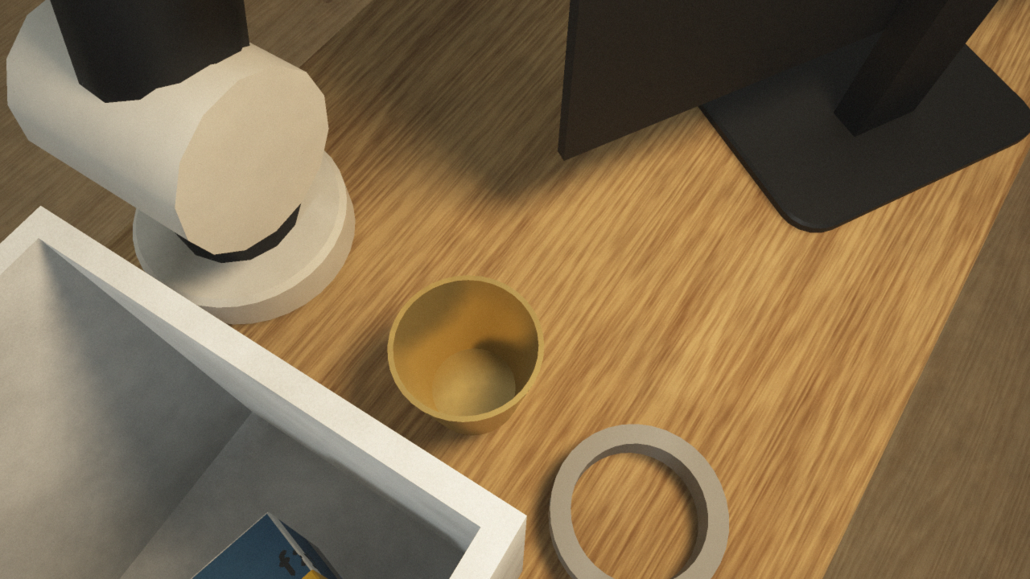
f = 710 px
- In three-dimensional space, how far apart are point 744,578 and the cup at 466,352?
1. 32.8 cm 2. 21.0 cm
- 2
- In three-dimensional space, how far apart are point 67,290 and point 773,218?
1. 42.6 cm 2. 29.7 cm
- 1
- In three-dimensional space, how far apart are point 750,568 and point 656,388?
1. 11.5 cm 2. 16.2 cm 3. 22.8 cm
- 1
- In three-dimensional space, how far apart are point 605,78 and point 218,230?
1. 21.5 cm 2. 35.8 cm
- 1
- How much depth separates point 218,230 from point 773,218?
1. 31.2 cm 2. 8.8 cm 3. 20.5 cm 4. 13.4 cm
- 4
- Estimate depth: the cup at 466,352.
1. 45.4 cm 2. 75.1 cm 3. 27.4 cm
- 1
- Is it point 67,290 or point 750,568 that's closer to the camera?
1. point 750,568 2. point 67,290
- 2
